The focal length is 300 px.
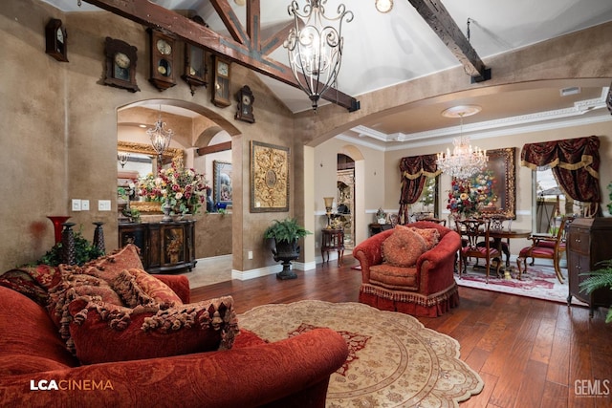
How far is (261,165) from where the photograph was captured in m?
4.93

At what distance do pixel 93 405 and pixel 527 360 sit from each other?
273 cm

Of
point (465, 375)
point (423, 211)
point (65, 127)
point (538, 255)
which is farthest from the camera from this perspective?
point (423, 211)

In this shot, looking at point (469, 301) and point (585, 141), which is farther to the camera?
point (585, 141)

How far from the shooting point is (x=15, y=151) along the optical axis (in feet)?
8.36

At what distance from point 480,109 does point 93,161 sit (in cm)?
600

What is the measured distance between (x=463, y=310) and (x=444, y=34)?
9.31ft

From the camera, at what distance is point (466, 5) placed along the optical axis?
3.05m

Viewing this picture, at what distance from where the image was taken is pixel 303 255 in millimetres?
5363

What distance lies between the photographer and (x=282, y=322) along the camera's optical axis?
293 cm

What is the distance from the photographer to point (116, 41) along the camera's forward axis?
329 centimetres

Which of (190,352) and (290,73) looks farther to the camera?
(290,73)

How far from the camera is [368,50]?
389 cm

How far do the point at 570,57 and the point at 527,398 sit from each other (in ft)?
10.5

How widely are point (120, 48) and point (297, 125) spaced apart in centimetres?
287

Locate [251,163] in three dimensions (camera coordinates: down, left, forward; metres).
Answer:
(-0.65, 0.89, 4.79)

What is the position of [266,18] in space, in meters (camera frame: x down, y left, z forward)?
(-2.42, 0.52, 3.88)

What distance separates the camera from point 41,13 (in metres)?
2.77

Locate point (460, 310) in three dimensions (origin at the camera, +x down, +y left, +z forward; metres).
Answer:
(1.19, -1.72, 3.31)

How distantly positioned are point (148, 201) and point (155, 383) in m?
5.71

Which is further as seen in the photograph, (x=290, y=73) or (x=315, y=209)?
(x=315, y=209)

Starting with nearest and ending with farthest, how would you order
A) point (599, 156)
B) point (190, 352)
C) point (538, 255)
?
point (190, 352)
point (538, 255)
point (599, 156)

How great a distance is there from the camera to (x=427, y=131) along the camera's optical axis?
7.03m
